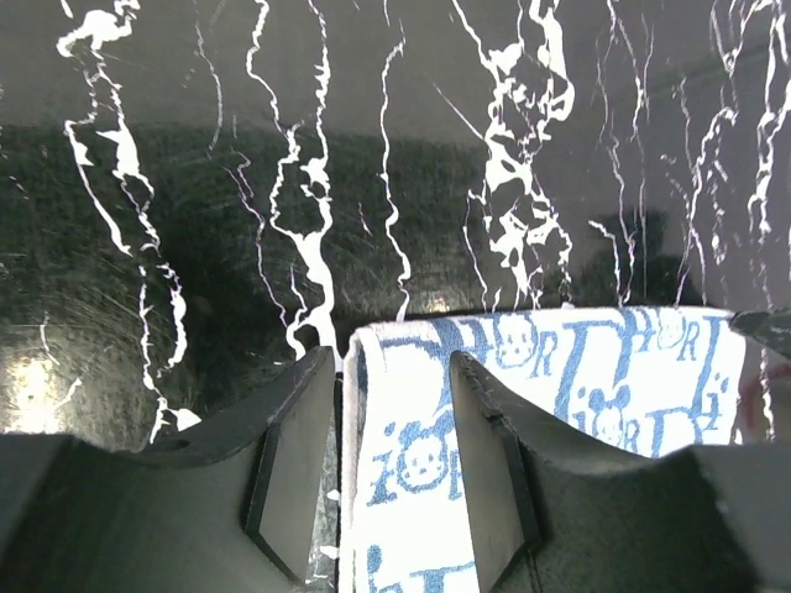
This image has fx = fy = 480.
How far is the light blue towel @ (x=640, y=377) from my fingertips?
Answer: My estimate: 0.174 metres.
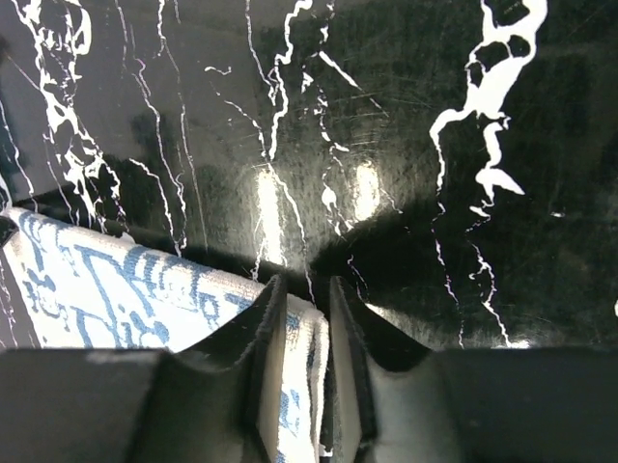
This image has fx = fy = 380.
How far is the light blue towel @ (x=98, y=289) from my fingertips?
Answer: My estimate: 0.146 metres.
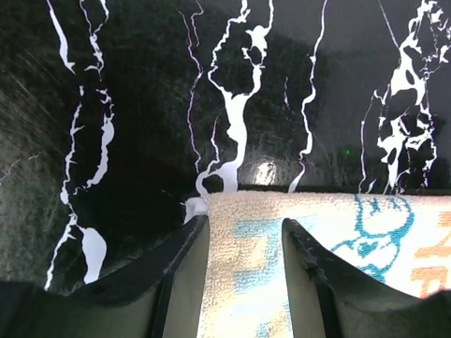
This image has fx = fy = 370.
How far is the towel @ (x=423, y=244) from my fingertips?
Answer: My estimate: 0.127 metres.
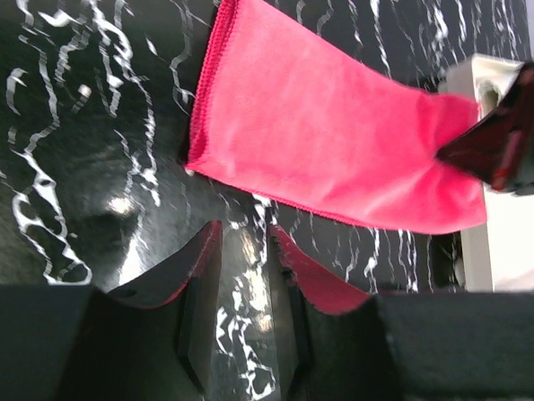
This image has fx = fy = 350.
How far is the red towel @ (x=297, y=126) from my fingertips?
Answer: My estimate: 0.172 metres.
